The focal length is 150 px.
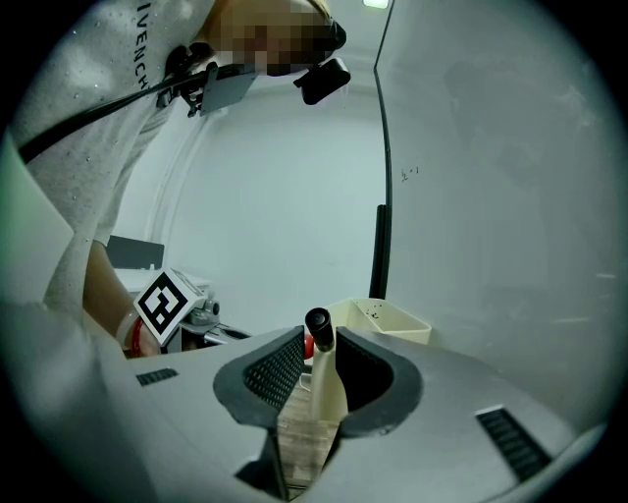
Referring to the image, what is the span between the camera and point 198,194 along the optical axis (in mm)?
1221

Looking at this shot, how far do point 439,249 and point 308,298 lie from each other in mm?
1035

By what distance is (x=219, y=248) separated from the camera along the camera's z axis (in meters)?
1.153

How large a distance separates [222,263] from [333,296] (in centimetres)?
95.1

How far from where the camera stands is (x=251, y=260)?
1.123 metres

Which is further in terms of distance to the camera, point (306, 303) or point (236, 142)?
point (236, 142)

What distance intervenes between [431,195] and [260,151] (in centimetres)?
151.6

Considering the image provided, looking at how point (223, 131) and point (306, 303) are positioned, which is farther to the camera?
point (223, 131)

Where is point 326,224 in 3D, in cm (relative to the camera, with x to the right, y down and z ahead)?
(9.0, -19.0, 110.0)

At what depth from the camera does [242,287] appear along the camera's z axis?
1.114 metres

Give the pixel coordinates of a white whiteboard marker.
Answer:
[320, 382]

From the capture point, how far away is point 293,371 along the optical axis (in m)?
0.081

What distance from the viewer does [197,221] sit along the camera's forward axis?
1195 millimetres

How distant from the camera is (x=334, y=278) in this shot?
3.507 ft

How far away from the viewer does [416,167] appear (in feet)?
0.499

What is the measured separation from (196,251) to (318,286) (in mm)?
1159

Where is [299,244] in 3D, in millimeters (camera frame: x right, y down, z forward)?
(-109, -42, 1104)

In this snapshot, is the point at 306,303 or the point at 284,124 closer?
the point at 306,303
